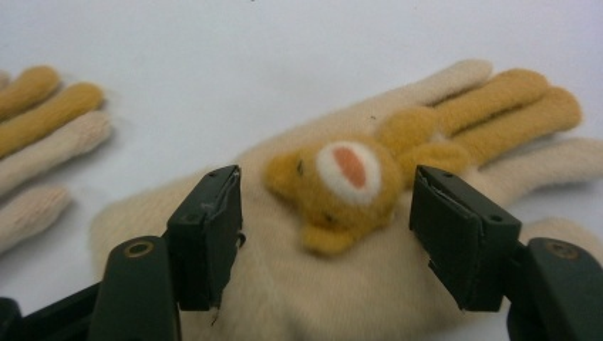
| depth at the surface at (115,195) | 131 millimetres. |
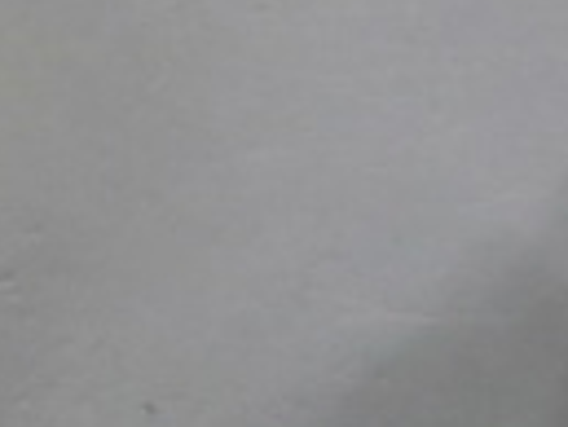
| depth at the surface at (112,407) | 94 millimetres. |
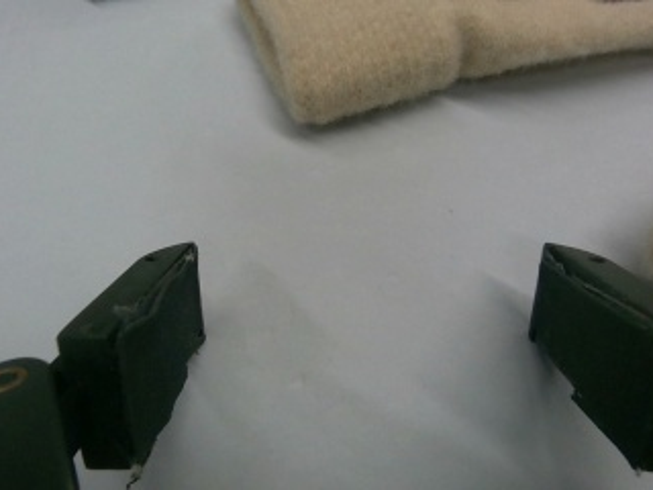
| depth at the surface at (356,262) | 113 millimetres. |
